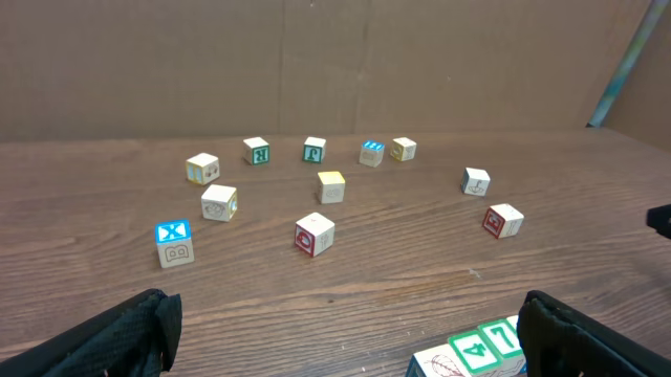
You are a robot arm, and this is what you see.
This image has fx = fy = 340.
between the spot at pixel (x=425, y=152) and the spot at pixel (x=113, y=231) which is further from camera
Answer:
The spot at pixel (x=425, y=152).
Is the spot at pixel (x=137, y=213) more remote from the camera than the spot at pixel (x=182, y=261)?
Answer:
Yes.
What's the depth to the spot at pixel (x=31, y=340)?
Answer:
24.8 cm.
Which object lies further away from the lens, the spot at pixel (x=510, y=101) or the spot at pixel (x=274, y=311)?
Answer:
The spot at pixel (x=510, y=101).
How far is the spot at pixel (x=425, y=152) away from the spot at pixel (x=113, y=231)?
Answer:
50.0 cm.
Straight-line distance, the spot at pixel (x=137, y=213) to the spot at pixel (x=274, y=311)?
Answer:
21.3 cm.
